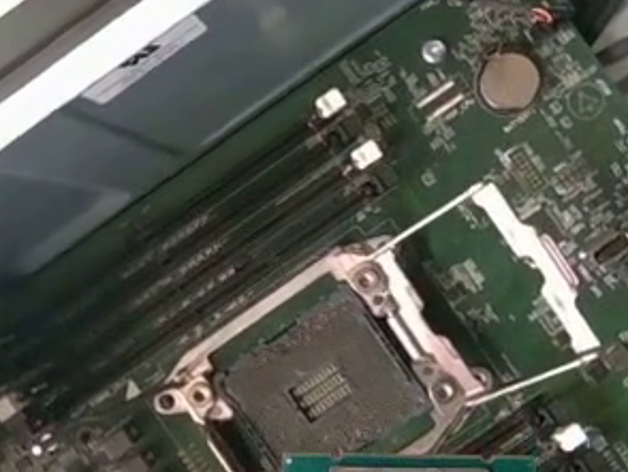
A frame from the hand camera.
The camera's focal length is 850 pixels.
Are the camera and the open socket at pixel (321, 385) separated by more than 160 mm?
A) Yes
B) No
A) Yes
need distance the open socket at pixel (321, 385) to the surface at (383, 16)
A) 129 mm
B) 27 mm
C) 59 mm
A) 129 mm
What's nearer the camera in this picture, the surface at (400, 103) or the surface at (52, 99)?
A) the surface at (400, 103)
B) the surface at (52, 99)
B) the surface at (52, 99)
